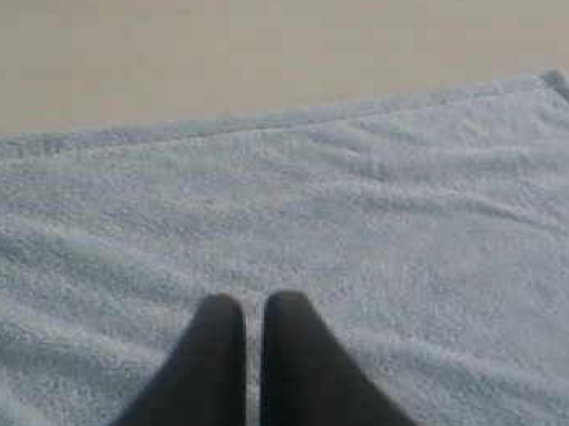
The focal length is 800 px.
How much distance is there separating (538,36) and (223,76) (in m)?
0.39

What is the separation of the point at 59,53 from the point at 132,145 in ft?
0.39

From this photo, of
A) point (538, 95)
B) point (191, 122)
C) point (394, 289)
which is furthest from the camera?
point (538, 95)

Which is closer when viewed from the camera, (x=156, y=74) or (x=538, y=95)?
(x=156, y=74)

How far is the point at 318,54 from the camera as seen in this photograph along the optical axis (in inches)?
29.08

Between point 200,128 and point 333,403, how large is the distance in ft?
1.75

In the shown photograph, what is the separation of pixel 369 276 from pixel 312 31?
0.32 m

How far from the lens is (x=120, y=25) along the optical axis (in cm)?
68.7

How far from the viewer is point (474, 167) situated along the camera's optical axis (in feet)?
2.13

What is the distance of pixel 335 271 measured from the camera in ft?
1.73

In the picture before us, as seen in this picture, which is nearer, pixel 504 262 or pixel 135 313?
pixel 135 313

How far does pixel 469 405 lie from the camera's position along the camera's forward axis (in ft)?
1.55

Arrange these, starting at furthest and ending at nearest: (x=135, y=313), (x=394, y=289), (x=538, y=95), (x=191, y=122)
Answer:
(x=538, y=95) > (x=191, y=122) > (x=394, y=289) > (x=135, y=313)

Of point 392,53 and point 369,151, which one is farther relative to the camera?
point 392,53

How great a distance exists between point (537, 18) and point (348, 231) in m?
0.48

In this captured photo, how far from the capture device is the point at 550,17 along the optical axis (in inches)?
36.21

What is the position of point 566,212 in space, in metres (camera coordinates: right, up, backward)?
(0.217, 0.001, -0.636)

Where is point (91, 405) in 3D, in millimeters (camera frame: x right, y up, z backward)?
(-98, -97, -410)

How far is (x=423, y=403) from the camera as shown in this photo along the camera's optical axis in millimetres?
468

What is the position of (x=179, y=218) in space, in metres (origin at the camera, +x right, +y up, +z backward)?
(-0.069, -0.004, -0.531)

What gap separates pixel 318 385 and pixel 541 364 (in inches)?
17.97

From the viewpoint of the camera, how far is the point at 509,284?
559mm

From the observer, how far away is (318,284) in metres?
0.52
